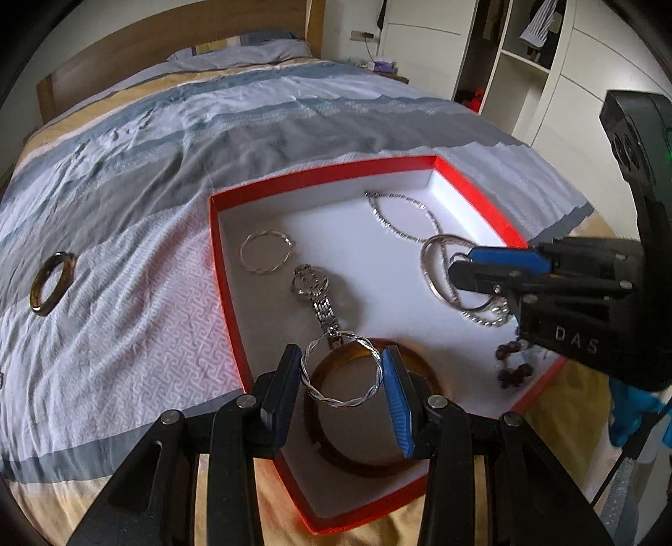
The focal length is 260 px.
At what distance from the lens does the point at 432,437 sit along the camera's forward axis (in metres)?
0.064

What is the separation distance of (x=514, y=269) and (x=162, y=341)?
20.8 centimetres

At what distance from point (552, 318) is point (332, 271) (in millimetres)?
135

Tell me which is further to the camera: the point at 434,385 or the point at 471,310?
the point at 471,310

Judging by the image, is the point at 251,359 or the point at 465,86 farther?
the point at 465,86

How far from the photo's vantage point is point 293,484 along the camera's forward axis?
81 millimetres

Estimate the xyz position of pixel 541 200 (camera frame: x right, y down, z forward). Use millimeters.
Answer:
(282, -120, 270)

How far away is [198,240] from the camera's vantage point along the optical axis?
18.0 cm

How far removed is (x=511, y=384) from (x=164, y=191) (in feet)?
1.143

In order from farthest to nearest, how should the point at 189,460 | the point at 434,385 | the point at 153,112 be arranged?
1. the point at 153,112
2. the point at 434,385
3. the point at 189,460

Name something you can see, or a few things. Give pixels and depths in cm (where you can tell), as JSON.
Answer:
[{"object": "bedspread", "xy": [139, 177], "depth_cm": 23.1}, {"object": "amber bangle", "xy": [370, 420]}, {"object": "twisted silver hoop", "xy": [342, 372]}]

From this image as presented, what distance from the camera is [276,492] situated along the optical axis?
0.306 feet

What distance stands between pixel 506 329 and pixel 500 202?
170 millimetres

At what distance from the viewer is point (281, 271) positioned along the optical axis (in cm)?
17.1

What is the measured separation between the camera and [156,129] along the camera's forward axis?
33.6cm

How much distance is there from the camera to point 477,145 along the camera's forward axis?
0.331 meters

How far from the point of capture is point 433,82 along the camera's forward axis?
44.56 inches

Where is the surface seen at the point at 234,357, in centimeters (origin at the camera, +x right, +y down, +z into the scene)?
(-4.6, 3.1, 10.1)
